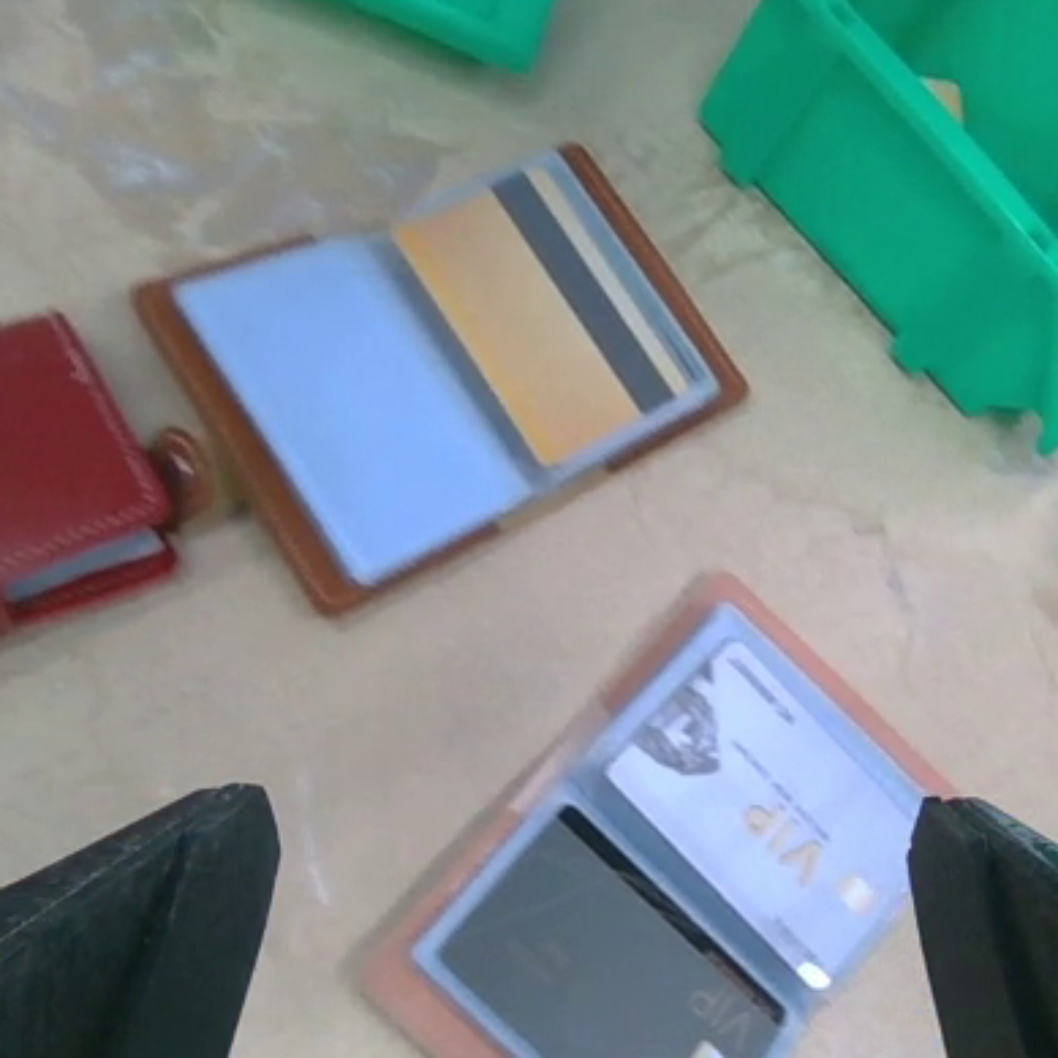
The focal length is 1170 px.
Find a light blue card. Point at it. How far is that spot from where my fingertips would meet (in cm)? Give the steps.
Where the fingertips would meet: pixel (588, 820), depth ≈ 14.8 cm
Light blue card: pixel (335, 403), depth ≈ 32.1 cm
Ahead = object depth − fingertip depth = 32.1 − 14.8 = 17.3 cm
Right of the fingertips ≈ -7.9 cm
Down from the fingertips ≈ -8.6 cm
Total distance = √(ahead² + right² + down²) = √(17.3² + (-7.9)² + (-8.6)²) = 20.9 cm
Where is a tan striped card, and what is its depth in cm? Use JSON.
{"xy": [542, 303], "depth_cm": 34.9}
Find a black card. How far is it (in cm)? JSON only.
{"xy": [610, 994], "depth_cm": 30.2}
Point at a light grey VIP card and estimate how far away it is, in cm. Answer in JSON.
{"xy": [760, 795], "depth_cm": 32.6}
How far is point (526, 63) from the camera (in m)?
0.359
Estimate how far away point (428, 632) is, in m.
0.326
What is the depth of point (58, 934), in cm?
9.5
